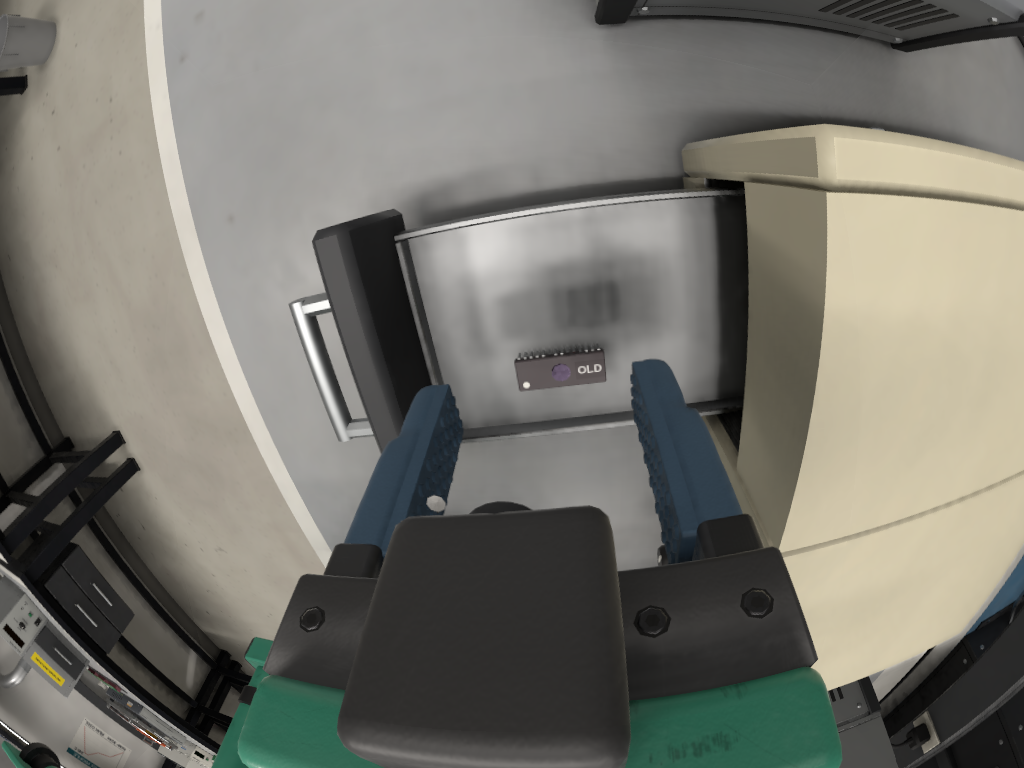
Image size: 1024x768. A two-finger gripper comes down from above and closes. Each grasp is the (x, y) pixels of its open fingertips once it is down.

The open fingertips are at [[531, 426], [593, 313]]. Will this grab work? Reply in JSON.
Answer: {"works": false, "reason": "blocked"}

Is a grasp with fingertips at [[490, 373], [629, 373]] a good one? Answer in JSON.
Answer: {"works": true}

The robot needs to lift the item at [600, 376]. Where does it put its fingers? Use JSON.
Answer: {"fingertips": [[555, 323], [564, 403]]}

